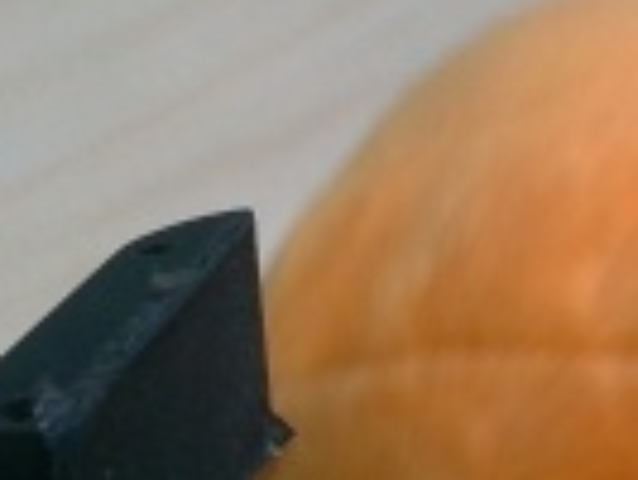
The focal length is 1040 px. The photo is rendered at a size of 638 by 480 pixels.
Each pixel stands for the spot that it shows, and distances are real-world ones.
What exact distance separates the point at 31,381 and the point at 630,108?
0.061 m

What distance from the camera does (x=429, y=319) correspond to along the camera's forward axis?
0.325 ft

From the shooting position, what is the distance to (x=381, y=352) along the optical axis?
0.331ft

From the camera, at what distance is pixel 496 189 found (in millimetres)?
100

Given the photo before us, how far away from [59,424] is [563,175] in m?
0.051

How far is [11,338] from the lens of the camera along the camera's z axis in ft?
0.717

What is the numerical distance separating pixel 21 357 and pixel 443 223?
0.138ft

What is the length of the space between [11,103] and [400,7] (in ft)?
0.338

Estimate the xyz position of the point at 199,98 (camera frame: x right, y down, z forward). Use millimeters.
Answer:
(-28, -35, 267)

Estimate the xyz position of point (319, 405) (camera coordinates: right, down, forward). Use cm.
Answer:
(0.1, 1.6, 10.3)

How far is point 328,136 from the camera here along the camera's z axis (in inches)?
10.12

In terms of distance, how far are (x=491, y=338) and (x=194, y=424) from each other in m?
0.028

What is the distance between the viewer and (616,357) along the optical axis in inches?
3.50

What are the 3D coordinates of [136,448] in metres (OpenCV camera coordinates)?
(-0.012, 0.014, 0.075)

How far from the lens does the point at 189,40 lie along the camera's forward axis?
284mm

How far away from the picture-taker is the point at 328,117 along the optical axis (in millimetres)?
262

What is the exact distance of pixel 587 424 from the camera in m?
0.089

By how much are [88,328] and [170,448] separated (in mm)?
11
